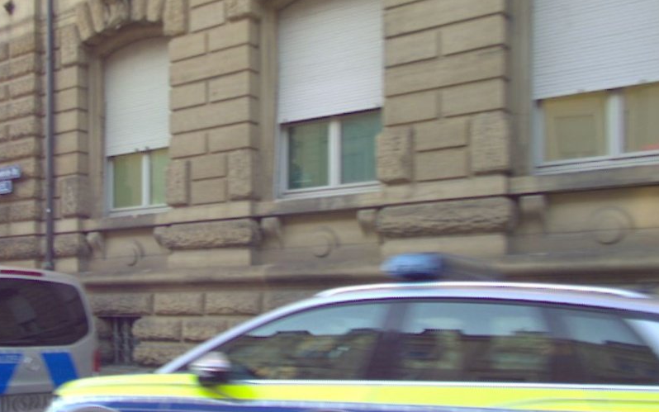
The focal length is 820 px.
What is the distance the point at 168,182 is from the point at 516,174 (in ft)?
16.4

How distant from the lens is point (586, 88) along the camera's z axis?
10.5 meters

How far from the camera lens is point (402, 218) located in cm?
1066

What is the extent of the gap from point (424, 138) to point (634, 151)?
226 centimetres

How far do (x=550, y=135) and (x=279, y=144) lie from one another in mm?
3631

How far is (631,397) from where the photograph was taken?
3.52 m

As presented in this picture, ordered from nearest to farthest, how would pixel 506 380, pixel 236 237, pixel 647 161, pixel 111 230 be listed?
pixel 506 380 → pixel 647 161 → pixel 236 237 → pixel 111 230

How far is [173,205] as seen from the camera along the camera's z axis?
12439 mm

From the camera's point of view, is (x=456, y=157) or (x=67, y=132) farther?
(x=67, y=132)

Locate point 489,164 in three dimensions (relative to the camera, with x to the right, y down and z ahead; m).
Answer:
(1.78, -0.44, 10.31)

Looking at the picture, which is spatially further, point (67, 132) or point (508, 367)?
point (67, 132)

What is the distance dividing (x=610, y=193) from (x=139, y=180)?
7.29 meters

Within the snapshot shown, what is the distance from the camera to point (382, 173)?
11.6m

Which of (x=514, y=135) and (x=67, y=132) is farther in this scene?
(x=67, y=132)

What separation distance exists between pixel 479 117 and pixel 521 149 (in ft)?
1.97

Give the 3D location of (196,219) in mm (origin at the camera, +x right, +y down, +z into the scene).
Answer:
(-1989, 173, 12274)

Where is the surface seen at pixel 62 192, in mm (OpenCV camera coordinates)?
(-4576, -266, 13740)

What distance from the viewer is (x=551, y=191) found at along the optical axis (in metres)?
10.2

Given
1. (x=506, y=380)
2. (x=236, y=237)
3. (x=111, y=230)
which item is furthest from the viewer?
(x=111, y=230)

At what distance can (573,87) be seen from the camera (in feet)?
34.6

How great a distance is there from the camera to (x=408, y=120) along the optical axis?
10.8 m

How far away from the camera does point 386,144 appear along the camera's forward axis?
10.9 m

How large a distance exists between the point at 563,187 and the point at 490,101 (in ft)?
4.24
